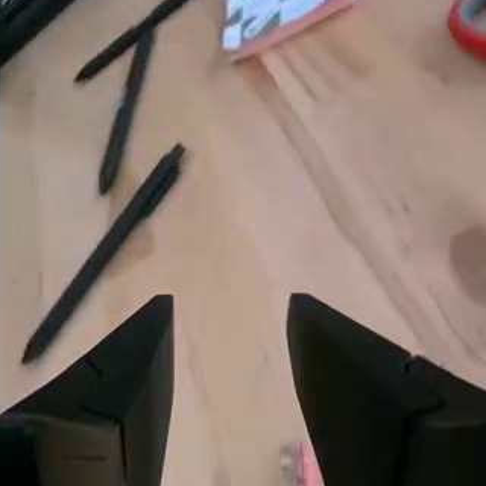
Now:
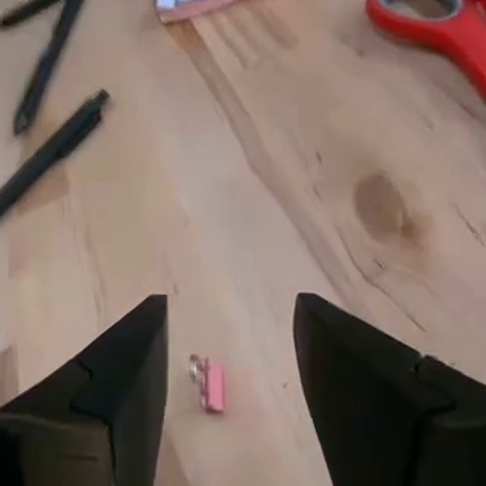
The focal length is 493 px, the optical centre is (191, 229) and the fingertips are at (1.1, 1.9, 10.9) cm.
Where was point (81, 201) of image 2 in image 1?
[168, 261]
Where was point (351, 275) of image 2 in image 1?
[451, 345]
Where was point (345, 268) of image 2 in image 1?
[444, 337]
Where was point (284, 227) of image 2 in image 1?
[373, 289]
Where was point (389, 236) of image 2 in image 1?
out of view
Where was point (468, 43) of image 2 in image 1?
out of view
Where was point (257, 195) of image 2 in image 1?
[341, 253]
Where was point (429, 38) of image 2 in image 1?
out of view
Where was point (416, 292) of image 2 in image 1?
out of view
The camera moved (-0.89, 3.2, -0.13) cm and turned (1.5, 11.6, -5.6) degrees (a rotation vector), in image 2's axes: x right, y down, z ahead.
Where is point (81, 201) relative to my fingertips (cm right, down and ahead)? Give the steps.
Match in image 1: (168, 261)
Lens distortion: small
Corrected for the turn = (168, 261) rotated by (-1.5, -11.6, 5.6) degrees = (62, 268)
Parallax in y = 268 - 201 = 67 px
Pixels from centre = 268 - 229 = 39 px
Depth = (focal length · move down - pixels from centre · move ahead) / parallax = (493 · 3.2 - 39 · (-0.13)) / 67 = (1577.6 - (-5.07)) / 67 = 1582.67 / 67 = 23.6 cm
Right of the camera = (x - centre x) · depth / focal length = (81 - 191) · 23.6 / 493 = -5.3 cm
Down from the camera = (y - centre y) · depth / focal length = (201 - 229) · 23.6 / 493 = -1.3 cm
Offset = (right, down, depth) - fingertips = (-5.3, -1.3, 23.6) - (1.1, 1.9, 10.9) = (-6.4, -3.2, 12.7) cm
Is that point where the fingertips would close? no
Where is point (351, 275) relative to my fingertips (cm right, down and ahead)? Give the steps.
Match in image 1: (451, 345)
Lens distortion: small
Corrected for the turn = (451, 345) rotated by (-1.5, -11.6, 5.6) degrees = (324, 368)
Parallax in y = 368 - 275 = 93 px
Pixels from centre = 368 - 229 = 139 px
Depth = (focal length · move down - pixels from centre · move ahead) / parallax = (493 · 3.2 - 139 · (-0.13)) / 93 = (1577.6 - (-18.07)) / 93 = 1595.67 / 93 = 17.2 cm
Right of the camera = (x - centre x) · depth / focal length = (351 - 191) · 17.2 / 493 = 5.6 cm
Down from the camera = (y - centre y) · depth / focal length = (275 - 229) · 17.2 / 493 = 1.6 cm
Offset = (right, down, depth) - fingertips = (5.6, 1.6, 17.2) - (1.1, 1.9, 10.9) = (4.5, -0.3, 6.3) cm
Is that point where the fingertips would close? no
